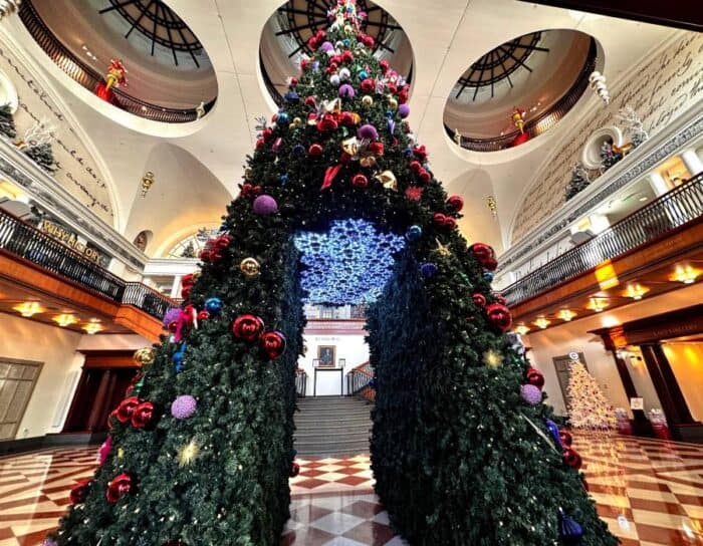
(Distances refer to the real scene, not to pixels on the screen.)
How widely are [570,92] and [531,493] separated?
12066 millimetres

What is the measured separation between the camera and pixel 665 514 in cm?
242

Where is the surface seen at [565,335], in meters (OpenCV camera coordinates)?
(6.22, 1.82, 8.40)

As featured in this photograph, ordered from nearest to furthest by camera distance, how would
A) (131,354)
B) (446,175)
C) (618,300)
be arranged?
1. (618,300)
2. (131,354)
3. (446,175)

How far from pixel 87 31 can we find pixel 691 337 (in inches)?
716

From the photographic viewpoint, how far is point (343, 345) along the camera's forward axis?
12047 millimetres

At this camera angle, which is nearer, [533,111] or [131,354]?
[131,354]

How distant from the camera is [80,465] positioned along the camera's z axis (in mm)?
5008

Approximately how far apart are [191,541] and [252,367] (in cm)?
60

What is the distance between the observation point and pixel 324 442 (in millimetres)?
5906

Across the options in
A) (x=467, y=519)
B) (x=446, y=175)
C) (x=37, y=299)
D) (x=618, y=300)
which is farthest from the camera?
(x=446, y=175)

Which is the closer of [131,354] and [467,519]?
[467,519]

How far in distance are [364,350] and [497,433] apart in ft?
35.9

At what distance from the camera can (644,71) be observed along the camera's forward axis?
7.20 meters

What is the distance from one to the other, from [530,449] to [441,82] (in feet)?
31.9

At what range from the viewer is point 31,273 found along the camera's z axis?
16.5 feet

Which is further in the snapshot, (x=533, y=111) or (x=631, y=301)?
(x=533, y=111)

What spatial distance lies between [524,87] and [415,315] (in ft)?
42.7

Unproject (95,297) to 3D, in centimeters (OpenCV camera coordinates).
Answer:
(-573, 55, 649)

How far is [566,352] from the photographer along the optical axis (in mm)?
8266

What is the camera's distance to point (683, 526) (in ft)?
7.21

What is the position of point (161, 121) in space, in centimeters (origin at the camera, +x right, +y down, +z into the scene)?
(-607, -482, 924)

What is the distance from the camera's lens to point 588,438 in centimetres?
640
